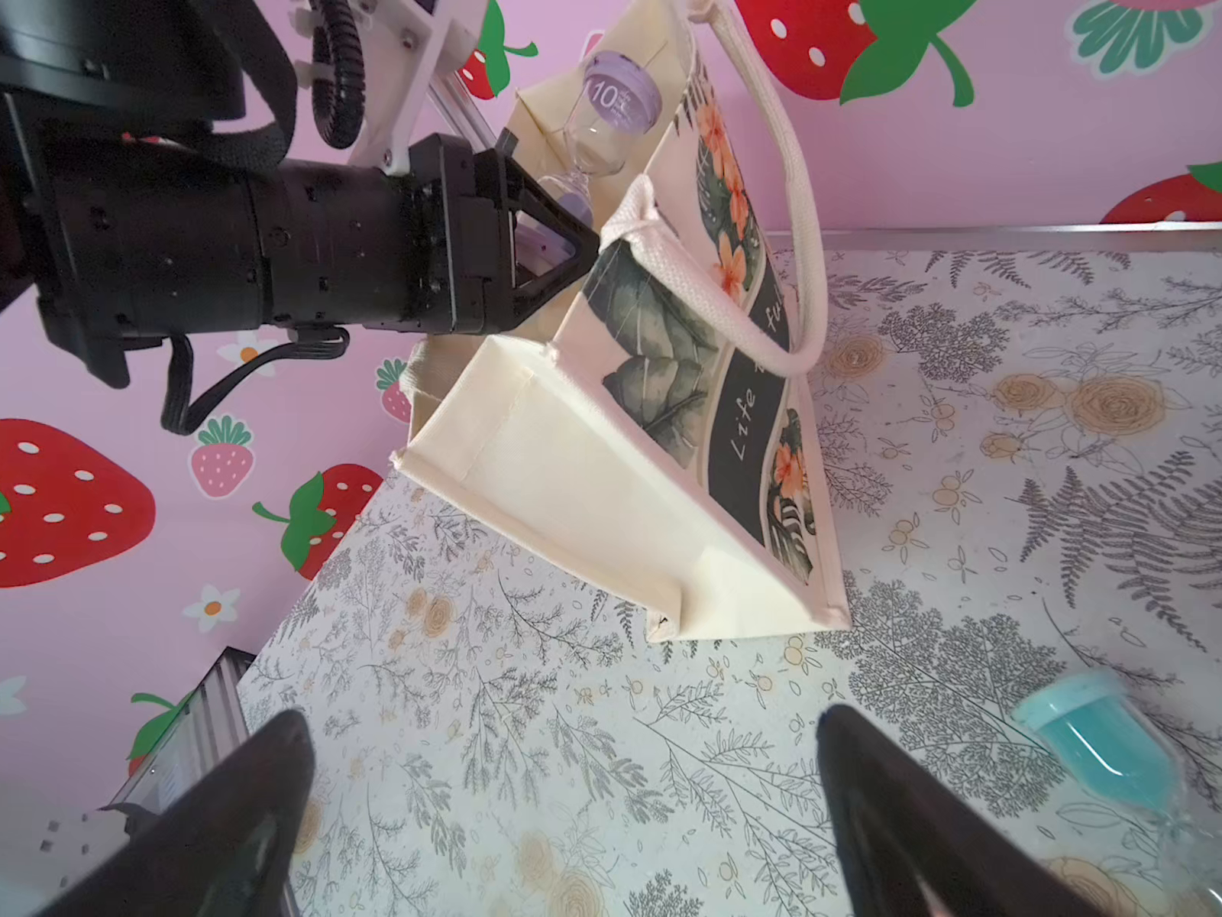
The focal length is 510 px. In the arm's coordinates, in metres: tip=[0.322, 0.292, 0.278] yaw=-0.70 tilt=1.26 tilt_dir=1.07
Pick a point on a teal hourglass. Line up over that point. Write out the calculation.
Teal hourglass: at (1107, 755)
Spot straight below the gripper: (829, 880)
Offset right in the picture ≈ 0.126 m
Offset up in the picture ≈ 0.033 m
Picture right, in the arm's axes = (cos(yaw), sin(yaw)) = (cos(-0.70), sin(-0.70)) = (0.765, -0.644)
Picture up, in the arm's axes = (-sin(yaw), cos(yaw)) = (0.644, 0.765)
Move = offset right * picture right + offset up * picture up = 0.126 * (0.765, -0.644) + 0.033 * (0.644, 0.765) = (0.118, -0.056) m
Target = tip + move = (0.322, 0.292) + (0.118, -0.056) = (0.440, 0.236) m
Length of the move = sqrt(0.118^2 + (-0.056)^2) = 0.131 m
Lined up to begin with (within 0.02 m)? 0.131 >= 0.02, so no
